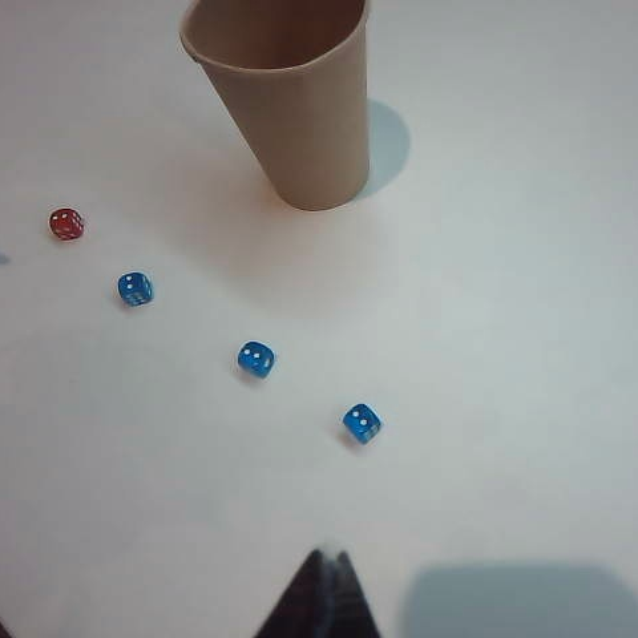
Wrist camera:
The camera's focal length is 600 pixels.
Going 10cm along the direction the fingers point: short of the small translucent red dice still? yes
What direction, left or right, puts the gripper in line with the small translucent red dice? left
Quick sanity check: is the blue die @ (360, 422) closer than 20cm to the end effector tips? yes
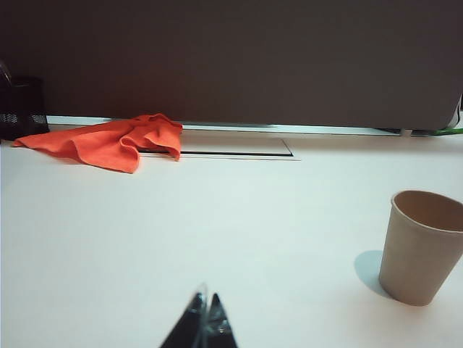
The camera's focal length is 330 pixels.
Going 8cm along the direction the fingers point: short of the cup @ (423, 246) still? yes
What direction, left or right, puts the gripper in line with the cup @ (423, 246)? right
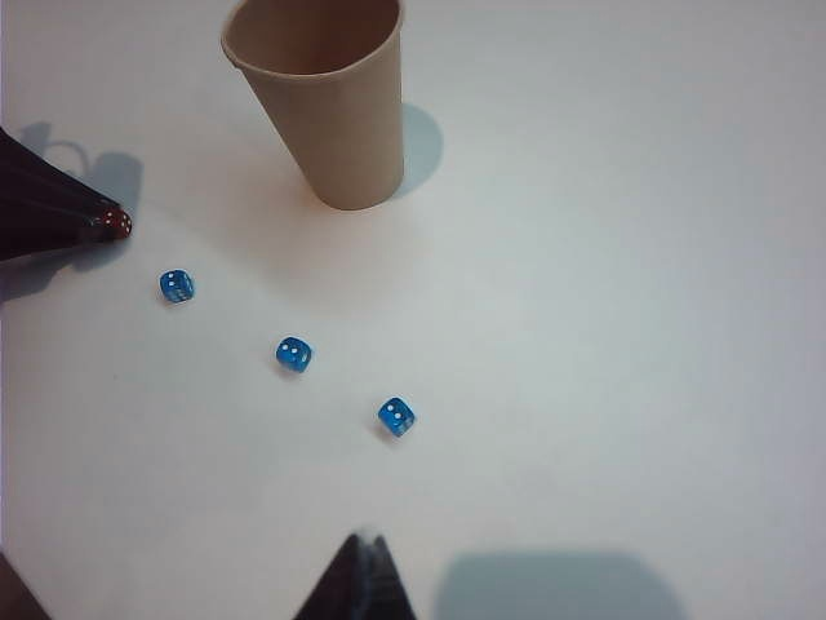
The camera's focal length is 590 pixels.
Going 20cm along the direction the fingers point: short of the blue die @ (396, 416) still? no
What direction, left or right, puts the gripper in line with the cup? left
